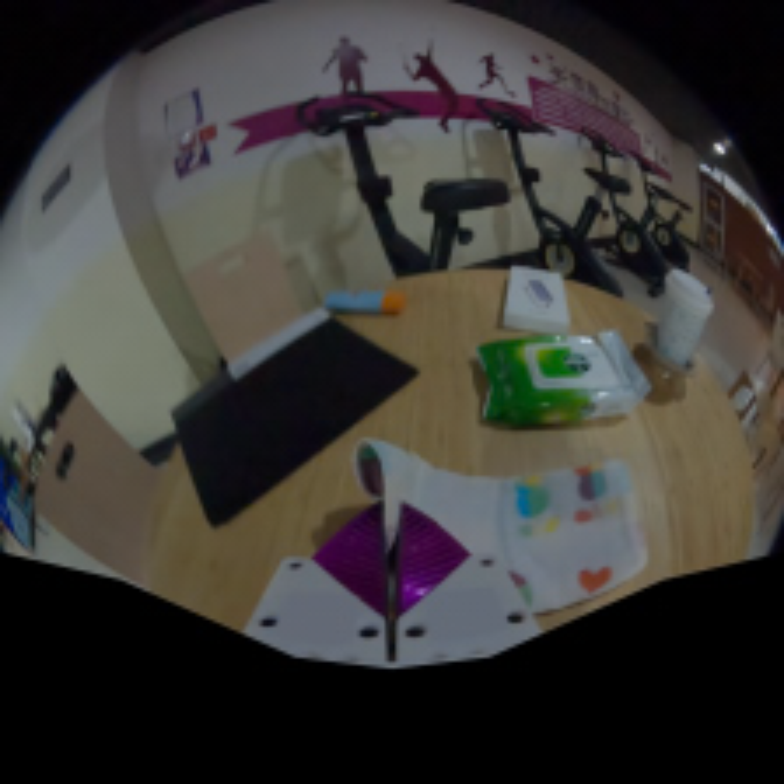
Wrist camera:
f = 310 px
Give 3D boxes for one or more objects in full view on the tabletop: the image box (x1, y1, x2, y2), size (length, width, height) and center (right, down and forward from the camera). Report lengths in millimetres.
green wet wipes pack: [480, 332, 651, 427]; [208, 109, 49]; [210, -14, 325] mm

